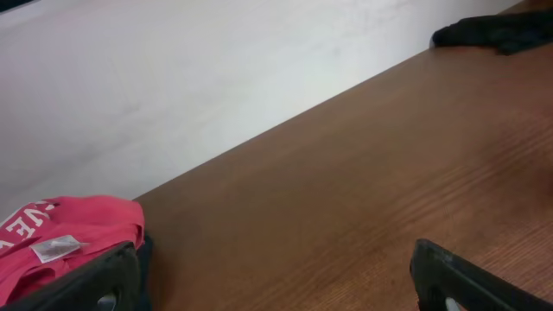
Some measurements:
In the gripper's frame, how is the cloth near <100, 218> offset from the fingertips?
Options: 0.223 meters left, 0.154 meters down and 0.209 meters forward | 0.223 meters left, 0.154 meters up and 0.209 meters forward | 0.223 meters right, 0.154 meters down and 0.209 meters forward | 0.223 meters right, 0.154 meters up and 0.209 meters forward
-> 0.223 meters left, 0.154 meters down and 0.209 meters forward
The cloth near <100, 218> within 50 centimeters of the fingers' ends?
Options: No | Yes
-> Yes
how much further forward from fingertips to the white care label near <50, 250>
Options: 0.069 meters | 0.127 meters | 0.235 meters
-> 0.127 meters
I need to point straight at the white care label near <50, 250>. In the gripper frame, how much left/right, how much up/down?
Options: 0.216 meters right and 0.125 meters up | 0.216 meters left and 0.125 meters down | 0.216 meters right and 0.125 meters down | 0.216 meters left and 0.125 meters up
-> 0.216 meters left and 0.125 meters down
